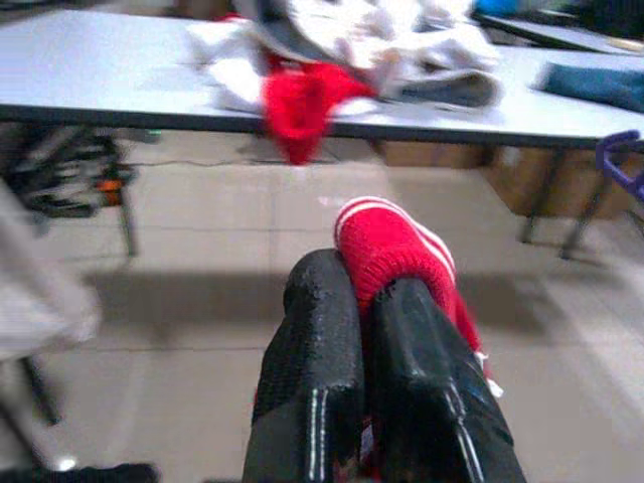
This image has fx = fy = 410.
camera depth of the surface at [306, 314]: 6.6 centimeters
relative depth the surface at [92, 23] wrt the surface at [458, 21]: 26.7 centimeters
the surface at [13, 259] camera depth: 47.4 centimeters
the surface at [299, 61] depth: 51.2 centimeters
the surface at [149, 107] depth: 45.5 centimeters
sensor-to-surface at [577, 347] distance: 111.1 centimeters
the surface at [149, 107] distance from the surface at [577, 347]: 119.0 centimeters
